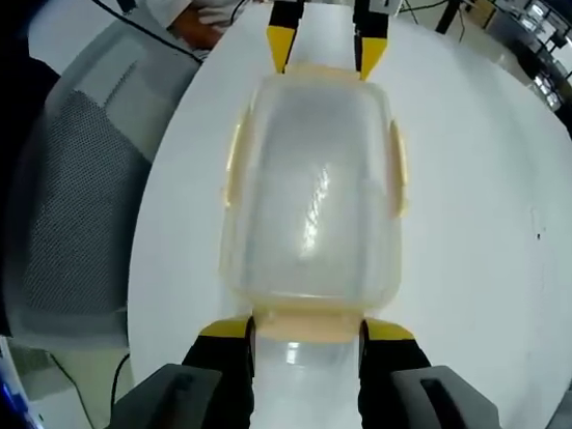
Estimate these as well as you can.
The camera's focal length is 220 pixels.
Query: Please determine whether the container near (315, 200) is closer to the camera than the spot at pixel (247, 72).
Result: Yes
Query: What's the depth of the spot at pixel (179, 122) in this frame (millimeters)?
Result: 253 mm
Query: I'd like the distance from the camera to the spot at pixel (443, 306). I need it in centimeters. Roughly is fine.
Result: 18 cm
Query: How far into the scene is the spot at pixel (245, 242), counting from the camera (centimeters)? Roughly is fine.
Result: 18 cm
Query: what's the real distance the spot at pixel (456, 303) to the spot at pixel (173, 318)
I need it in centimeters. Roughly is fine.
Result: 31 cm
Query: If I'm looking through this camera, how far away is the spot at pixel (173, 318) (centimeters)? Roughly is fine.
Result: 19 cm
